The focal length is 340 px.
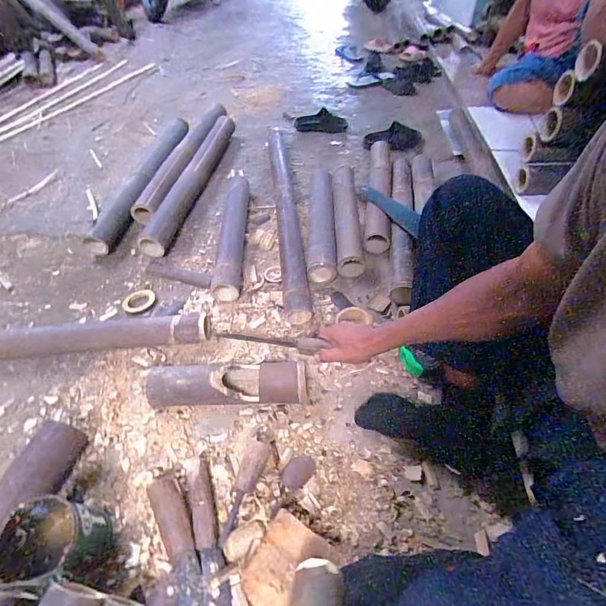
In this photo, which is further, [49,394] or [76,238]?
[76,238]

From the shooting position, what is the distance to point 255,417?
670mm

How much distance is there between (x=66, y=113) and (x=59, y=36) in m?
0.58

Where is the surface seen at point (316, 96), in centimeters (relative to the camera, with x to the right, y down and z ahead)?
(6.8, -101.0, 167.3)

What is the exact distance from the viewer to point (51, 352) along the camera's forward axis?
2.389ft

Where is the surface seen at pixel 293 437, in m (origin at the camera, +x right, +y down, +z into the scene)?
(-0.018, 0.255, 0.648)

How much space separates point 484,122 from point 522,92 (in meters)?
0.19

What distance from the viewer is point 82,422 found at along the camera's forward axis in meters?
0.66

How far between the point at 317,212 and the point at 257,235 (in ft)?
0.62

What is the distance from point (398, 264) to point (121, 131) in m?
1.21

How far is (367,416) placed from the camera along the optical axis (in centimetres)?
67.0

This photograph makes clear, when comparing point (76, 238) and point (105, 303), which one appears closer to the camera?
point (105, 303)

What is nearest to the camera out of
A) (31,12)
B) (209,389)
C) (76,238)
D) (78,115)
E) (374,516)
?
(374,516)

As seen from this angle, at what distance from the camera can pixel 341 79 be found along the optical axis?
170.9 centimetres

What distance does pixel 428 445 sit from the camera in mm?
615

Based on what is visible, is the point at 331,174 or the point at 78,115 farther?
the point at 78,115

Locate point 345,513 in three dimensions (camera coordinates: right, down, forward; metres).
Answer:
(0.070, 0.348, 0.565)

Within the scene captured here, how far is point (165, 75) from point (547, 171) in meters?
1.69

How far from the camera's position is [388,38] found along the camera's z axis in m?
1.97

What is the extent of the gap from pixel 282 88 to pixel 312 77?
0.19 m

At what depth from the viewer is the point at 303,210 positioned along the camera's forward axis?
1093 millimetres

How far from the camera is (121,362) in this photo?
743 millimetres

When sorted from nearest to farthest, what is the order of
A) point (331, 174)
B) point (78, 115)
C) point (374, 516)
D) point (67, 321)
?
point (374, 516)
point (67, 321)
point (331, 174)
point (78, 115)
